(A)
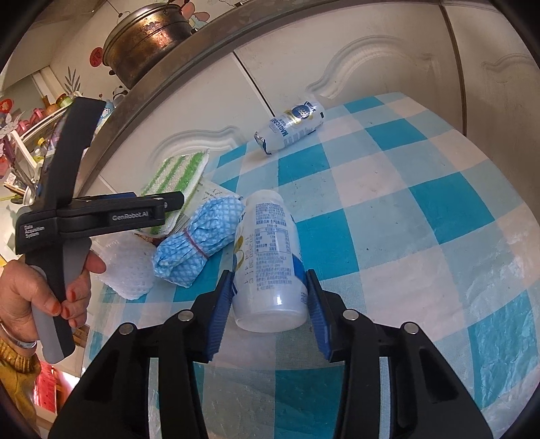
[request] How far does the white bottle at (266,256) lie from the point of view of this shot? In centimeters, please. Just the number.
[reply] 10.6
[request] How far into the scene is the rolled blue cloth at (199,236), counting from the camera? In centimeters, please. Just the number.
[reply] 16.7
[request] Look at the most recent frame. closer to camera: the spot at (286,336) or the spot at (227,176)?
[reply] spot at (286,336)
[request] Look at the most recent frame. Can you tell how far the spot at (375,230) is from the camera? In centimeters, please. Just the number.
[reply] 13.0
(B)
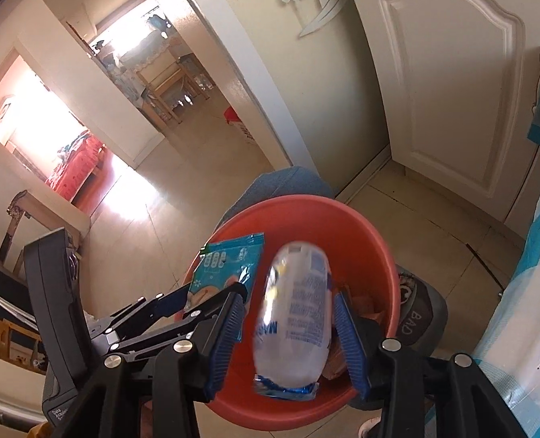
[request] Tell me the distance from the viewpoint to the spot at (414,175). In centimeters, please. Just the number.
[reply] 70.9
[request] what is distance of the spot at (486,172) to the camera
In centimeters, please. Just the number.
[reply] 40.0
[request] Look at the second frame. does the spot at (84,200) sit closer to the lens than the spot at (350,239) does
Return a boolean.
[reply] false
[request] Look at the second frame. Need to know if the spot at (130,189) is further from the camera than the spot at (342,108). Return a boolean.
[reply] true
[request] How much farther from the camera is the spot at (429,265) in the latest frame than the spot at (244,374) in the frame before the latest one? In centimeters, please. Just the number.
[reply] 47.0
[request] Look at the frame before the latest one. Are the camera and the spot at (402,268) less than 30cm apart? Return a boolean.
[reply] true
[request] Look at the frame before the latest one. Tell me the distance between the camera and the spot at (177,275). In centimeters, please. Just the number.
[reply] 16.5
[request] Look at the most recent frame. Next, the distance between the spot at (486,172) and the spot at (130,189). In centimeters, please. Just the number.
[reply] 229.8
